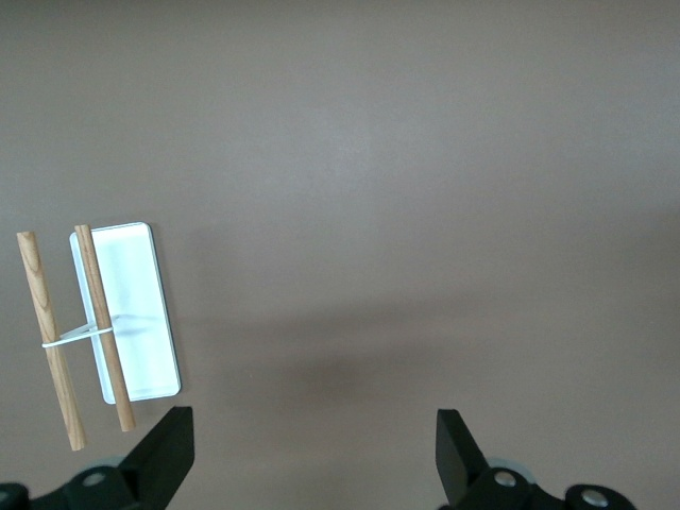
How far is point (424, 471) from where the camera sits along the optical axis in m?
0.58

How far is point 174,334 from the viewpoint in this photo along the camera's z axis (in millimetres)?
560

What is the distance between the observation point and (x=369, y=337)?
55.9cm

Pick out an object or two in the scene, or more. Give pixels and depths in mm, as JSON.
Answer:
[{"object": "rack", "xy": [122, 318], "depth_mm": 554}]

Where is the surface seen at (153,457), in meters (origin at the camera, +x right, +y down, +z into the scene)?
(-0.055, 0.057, 0.117)

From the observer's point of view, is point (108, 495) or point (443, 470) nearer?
point (108, 495)

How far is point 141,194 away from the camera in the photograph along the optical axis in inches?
21.30

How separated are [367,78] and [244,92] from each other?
0.16m

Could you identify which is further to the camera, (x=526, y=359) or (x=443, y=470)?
(x=526, y=359)

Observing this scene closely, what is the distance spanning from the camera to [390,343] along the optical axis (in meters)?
0.56

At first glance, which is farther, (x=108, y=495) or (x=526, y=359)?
(x=526, y=359)

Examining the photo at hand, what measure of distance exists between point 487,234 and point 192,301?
1.324 ft

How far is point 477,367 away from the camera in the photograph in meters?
0.56

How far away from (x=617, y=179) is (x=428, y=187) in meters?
0.25

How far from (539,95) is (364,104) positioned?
0.22 m

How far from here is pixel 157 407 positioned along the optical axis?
1.875 ft

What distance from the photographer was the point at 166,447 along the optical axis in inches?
4.97

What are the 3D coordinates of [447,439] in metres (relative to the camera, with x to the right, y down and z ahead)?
(0.033, 0.057, 0.130)
